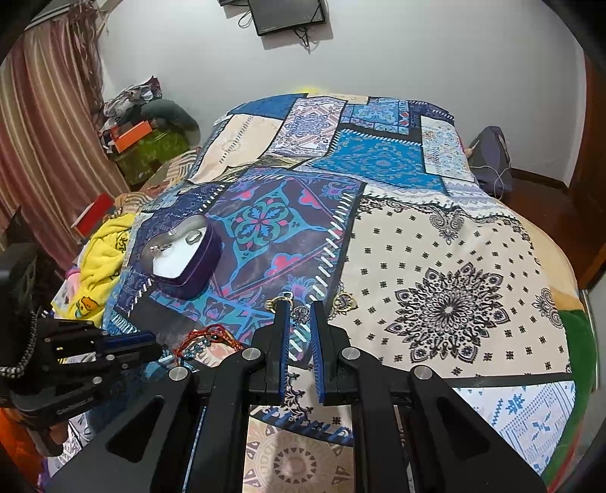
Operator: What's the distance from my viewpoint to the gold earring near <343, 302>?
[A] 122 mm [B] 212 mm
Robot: [B] 212 mm
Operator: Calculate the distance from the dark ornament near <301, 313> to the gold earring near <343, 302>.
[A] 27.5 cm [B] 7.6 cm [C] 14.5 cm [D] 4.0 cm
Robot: [D] 4.0 cm
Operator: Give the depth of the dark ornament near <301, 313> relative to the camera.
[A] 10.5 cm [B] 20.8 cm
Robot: [B] 20.8 cm
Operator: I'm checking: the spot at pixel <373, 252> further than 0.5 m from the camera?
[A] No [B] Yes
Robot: [A] No
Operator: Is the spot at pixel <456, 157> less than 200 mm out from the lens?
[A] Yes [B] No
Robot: [B] No
